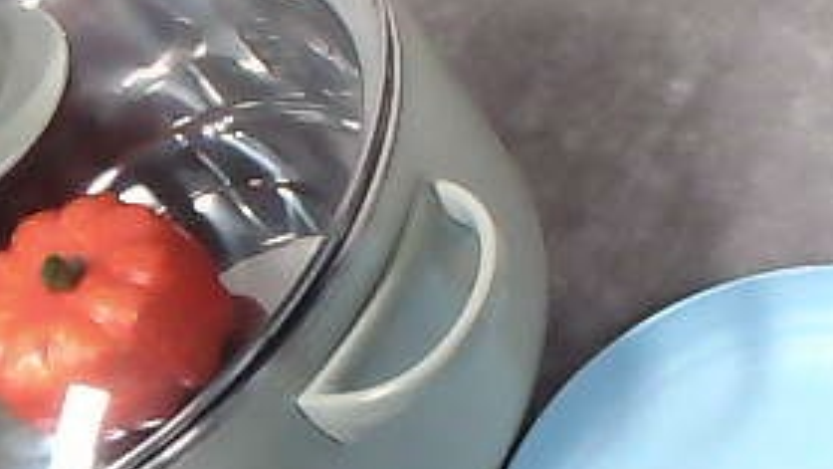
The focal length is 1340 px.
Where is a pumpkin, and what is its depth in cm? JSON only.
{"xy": [105, 297], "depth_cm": 40.2}
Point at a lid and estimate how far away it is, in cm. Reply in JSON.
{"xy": [225, 76], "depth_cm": 47.5}
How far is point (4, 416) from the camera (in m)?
0.46
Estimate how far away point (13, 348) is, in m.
0.40
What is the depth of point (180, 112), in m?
0.49
